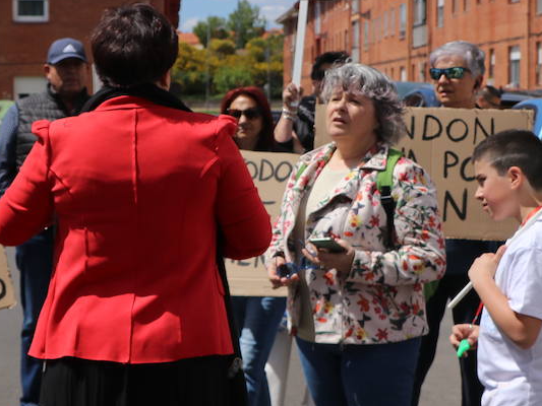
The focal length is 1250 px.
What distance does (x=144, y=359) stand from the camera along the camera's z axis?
331cm

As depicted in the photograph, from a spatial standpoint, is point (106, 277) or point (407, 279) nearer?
point (106, 277)

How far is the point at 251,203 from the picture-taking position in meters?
3.47

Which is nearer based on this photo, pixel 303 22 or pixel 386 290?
pixel 386 290

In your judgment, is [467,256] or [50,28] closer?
[467,256]

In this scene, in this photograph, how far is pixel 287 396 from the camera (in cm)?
808

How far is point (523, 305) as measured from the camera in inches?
145

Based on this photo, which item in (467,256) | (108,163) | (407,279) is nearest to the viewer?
(108,163)

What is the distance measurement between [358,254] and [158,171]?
1241 mm

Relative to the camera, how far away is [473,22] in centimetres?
4393

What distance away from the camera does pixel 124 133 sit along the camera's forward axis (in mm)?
3309

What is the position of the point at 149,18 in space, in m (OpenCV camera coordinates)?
(-0.34, -0.51, 3.46)

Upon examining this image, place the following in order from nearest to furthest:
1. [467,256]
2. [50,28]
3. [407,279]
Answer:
[407,279], [467,256], [50,28]

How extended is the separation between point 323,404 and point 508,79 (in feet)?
122

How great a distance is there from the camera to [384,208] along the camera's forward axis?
4.46 metres

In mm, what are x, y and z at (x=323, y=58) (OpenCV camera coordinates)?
(297, -816, 7002)

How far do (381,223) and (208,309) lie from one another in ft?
3.94

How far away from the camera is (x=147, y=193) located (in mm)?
3277

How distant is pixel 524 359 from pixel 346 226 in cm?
92

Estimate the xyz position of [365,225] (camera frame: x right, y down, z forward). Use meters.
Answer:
(0.34, 0.08, 4.44)

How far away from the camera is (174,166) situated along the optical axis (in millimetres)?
3295

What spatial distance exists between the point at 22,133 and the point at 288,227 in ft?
8.16

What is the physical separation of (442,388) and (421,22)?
151ft
